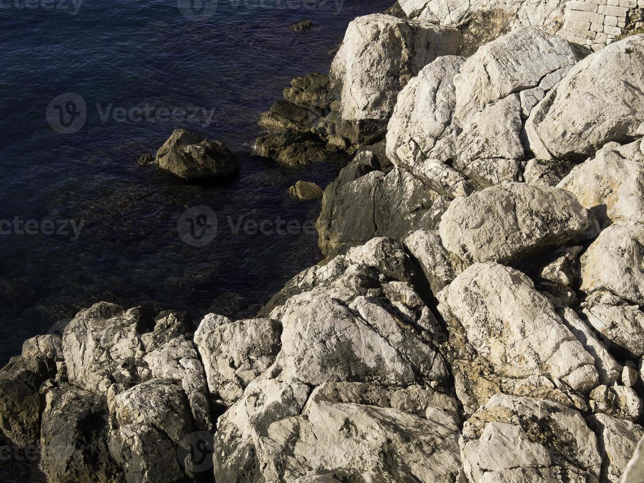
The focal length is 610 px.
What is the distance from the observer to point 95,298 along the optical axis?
87.9 ft

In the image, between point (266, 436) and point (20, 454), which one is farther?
point (20, 454)

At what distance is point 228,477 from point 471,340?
7.39 m

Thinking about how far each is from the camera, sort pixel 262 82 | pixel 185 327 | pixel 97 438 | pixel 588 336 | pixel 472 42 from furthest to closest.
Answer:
pixel 262 82
pixel 472 42
pixel 185 327
pixel 97 438
pixel 588 336

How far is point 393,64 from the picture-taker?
3412 cm

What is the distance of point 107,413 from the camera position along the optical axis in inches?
749

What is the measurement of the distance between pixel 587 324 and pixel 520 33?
1344cm

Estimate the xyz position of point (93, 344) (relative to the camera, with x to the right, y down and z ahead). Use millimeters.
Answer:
(-7901, 3575, 20984)

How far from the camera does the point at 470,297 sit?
16547 mm

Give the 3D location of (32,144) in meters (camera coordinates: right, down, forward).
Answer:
(-17.48, -5.88, 36.62)

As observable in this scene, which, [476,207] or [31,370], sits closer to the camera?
[476,207]

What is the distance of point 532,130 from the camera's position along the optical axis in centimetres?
2134

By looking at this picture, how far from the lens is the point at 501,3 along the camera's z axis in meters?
33.3

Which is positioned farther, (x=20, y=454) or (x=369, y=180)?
(x=369, y=180)

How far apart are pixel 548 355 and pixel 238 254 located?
17310mm

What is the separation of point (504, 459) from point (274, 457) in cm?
534

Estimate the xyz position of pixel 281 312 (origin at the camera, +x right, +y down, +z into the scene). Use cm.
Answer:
(-136, 236, 2011)

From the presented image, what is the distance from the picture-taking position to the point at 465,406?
1592 centimetres

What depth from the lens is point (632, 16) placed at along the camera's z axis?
25922mm

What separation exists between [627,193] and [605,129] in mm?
3256

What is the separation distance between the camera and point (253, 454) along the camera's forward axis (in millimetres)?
15320

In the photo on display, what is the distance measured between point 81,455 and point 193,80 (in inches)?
1233

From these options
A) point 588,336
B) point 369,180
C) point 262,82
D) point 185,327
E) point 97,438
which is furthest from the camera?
point 262,82
